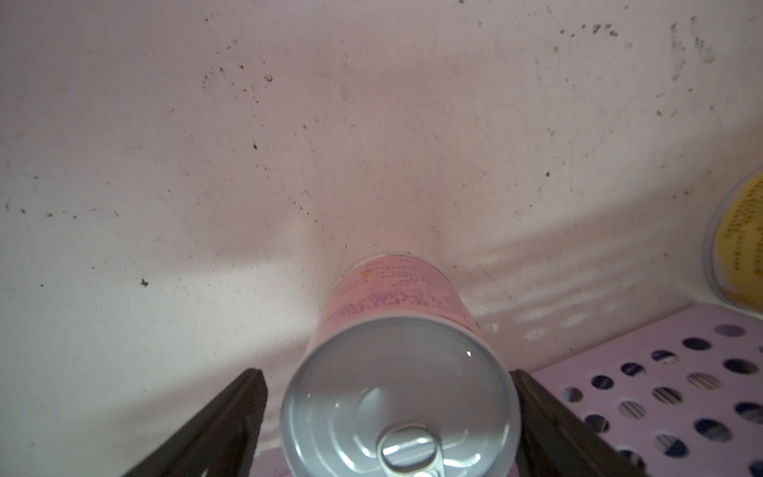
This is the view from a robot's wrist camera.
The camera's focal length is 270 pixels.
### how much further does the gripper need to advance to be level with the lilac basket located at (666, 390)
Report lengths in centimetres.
0.7

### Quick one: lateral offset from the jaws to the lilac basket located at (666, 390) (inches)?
right: 4.5

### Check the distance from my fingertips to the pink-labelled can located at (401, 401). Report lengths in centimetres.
1.4

